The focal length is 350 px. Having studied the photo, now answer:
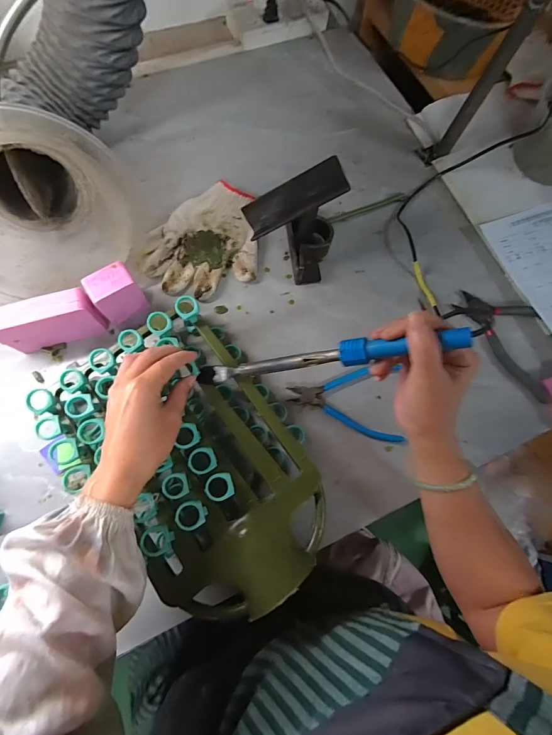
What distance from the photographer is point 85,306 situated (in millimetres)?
417

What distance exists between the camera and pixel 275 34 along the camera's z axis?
66.0 centimetres

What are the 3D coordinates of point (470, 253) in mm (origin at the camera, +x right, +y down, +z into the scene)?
(296, -173, 537)

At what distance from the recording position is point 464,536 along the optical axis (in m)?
0.351

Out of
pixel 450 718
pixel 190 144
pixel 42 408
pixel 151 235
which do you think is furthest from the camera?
pixel 190 144

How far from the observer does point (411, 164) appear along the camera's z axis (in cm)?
61.1

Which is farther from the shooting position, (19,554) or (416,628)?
(416,628)

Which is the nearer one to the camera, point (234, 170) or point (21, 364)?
point (21, 364)

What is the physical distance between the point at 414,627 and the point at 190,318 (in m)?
0.383

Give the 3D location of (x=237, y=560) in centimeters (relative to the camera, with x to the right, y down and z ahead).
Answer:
(-3.7, 18.8, 34.5)

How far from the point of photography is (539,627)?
11.40 inches

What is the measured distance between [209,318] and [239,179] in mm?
261

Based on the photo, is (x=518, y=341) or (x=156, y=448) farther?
(x=518, y=341)

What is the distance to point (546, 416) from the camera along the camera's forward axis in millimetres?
461

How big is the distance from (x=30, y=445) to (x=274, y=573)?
323mm

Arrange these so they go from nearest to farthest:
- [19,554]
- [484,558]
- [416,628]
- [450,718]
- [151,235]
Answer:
[450,718], [19,554], [416,628], [484,558], [151,235]

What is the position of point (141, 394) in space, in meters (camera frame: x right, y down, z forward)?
(-0.120, 0.025, 0.317)

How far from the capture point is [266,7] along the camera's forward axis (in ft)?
2.107

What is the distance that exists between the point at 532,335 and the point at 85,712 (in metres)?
0.625

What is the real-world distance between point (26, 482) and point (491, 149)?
0.817m

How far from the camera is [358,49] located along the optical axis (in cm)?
72.2

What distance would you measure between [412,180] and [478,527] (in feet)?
1.804

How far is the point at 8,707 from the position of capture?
0.226 metres
